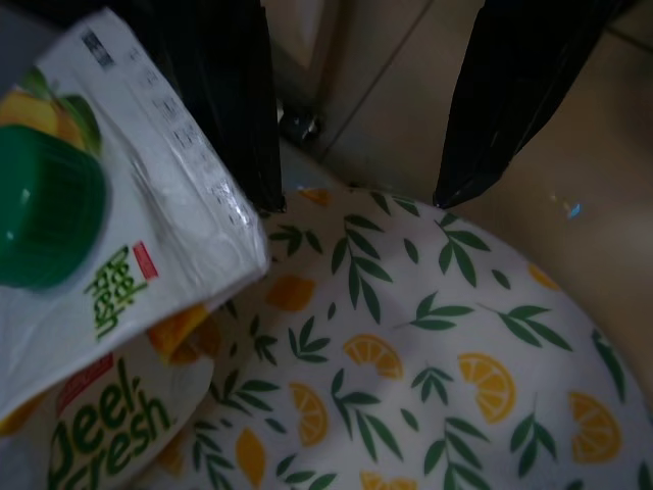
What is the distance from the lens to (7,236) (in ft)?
0.211

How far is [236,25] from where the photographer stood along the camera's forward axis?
6.5 cm

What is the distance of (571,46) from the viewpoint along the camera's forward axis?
0.064 metres

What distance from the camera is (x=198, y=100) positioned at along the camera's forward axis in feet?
0.222

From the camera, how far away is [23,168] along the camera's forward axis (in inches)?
2.61

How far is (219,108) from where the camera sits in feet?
0.224

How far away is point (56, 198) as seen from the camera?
0.067 m

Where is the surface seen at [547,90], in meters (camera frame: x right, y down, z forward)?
(0.039, -0.029, 0.070)

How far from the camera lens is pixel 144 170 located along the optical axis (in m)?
0.073

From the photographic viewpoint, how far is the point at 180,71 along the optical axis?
6.6 centimetres
